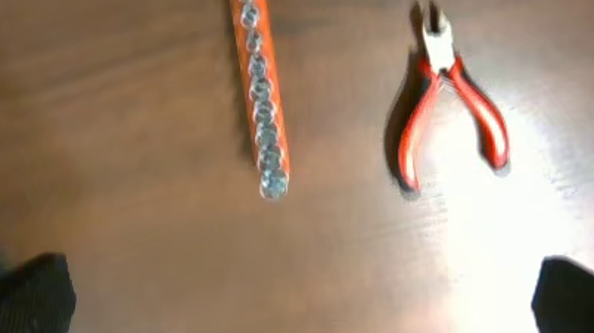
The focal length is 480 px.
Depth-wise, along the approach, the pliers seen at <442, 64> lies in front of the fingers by 0.186m.
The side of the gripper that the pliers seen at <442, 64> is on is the right.
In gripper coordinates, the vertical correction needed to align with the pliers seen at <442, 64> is 0.020m down.
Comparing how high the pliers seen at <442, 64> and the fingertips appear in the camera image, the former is higher.
